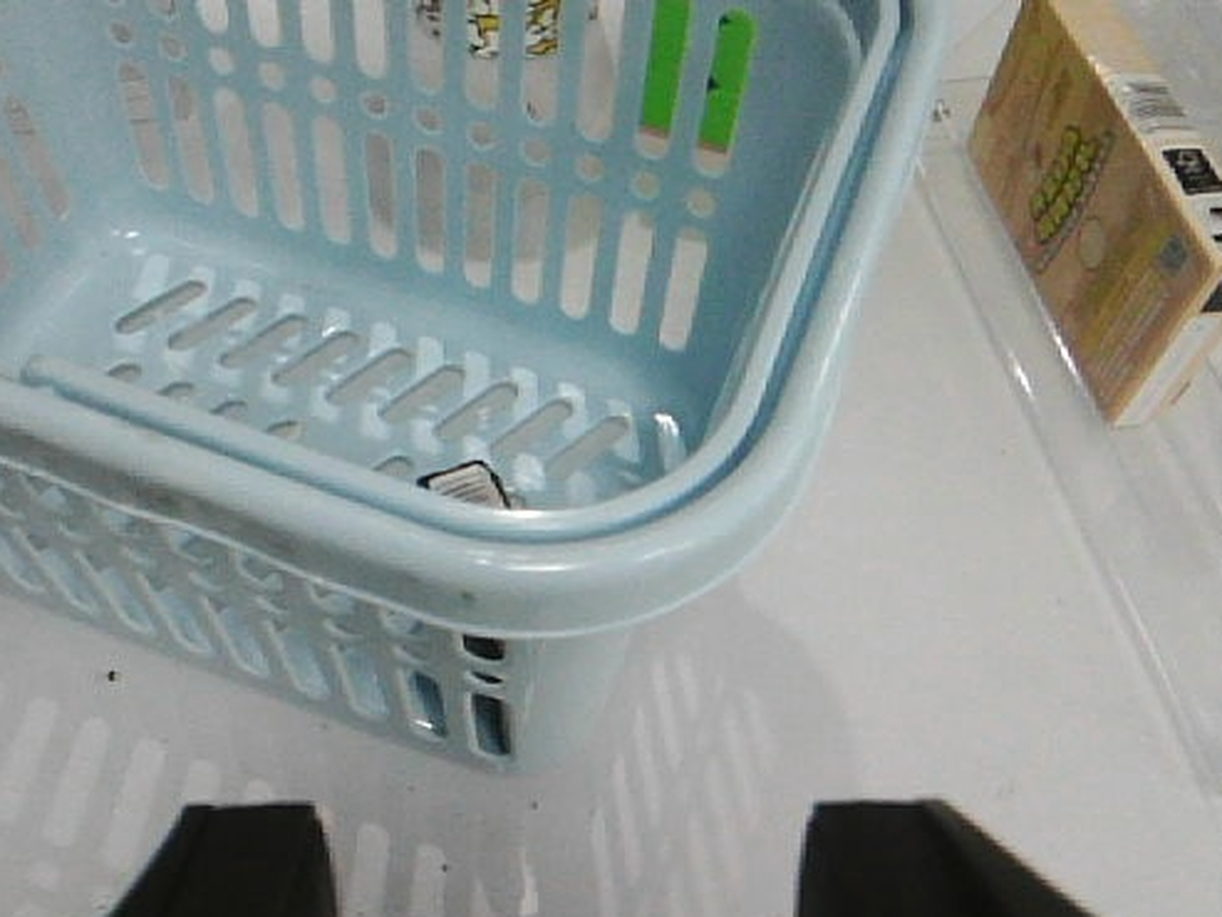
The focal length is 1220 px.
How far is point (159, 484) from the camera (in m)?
0.217
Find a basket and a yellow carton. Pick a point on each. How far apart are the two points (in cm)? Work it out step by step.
Basket: at (360, 360), depth ≈ 46.0 cm
Yellow carton: at (1143, 249), depth ≈ 42.1 cm
Offset across the image ≈ 27.6 cm
Depth offset = 46.0 − 42.1 = 3.9 cm
Straight-line distance = √(offset across the image² + depth offset²) = √(27.6² + 3.9²) = 27.9 cm
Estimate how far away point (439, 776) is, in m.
0.385
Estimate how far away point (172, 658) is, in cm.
39.6
